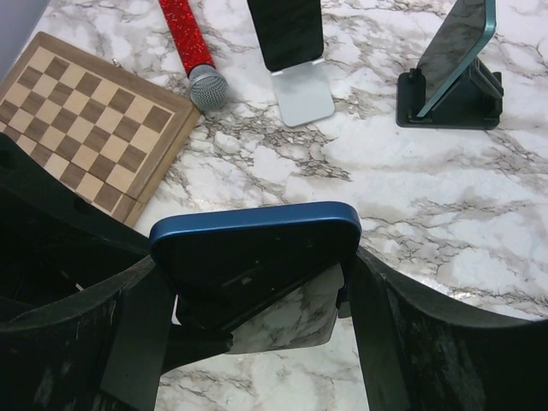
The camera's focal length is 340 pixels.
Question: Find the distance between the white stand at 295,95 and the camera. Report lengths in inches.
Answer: 17.0 inches

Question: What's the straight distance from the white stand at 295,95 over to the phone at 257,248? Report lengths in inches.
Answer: 14.0 inches

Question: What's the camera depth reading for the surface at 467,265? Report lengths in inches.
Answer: 14.4 inches

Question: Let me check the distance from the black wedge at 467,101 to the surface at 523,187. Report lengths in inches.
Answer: 4.6 inches

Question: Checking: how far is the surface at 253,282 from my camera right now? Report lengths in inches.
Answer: 5.2 inches

